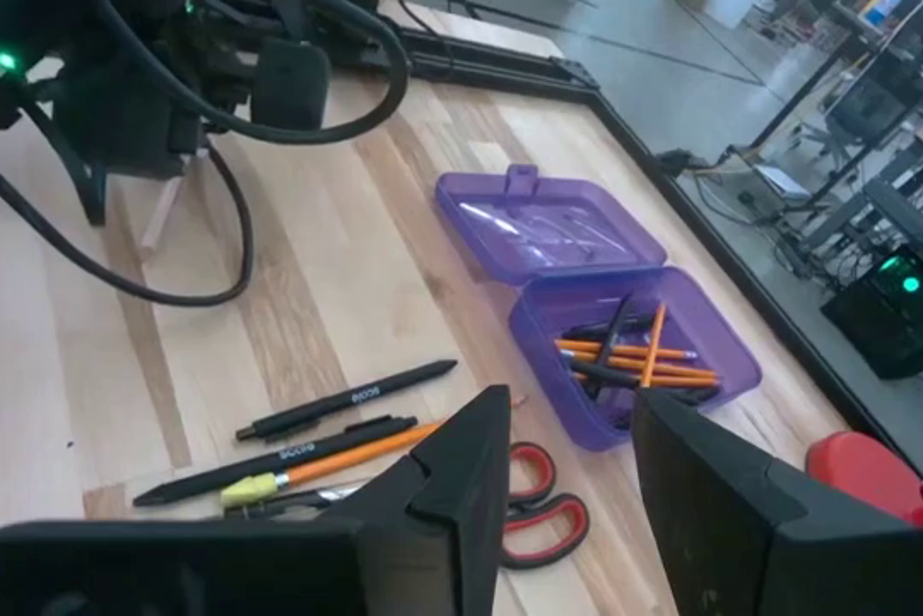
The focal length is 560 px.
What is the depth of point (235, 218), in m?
0.381
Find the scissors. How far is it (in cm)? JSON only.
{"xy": [532, 505], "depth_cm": 34.6}
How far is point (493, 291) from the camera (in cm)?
45.5
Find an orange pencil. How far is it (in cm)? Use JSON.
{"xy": [662, 310], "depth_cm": 52.4}
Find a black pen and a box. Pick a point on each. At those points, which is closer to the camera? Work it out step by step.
Black pen: at (289, 421), depth: about 30.3 cm
Box: at (556, 240), depth: about 54.0 cm
Comparison: 30.3 < 54.0
Answer: black pen
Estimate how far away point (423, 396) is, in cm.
36.2
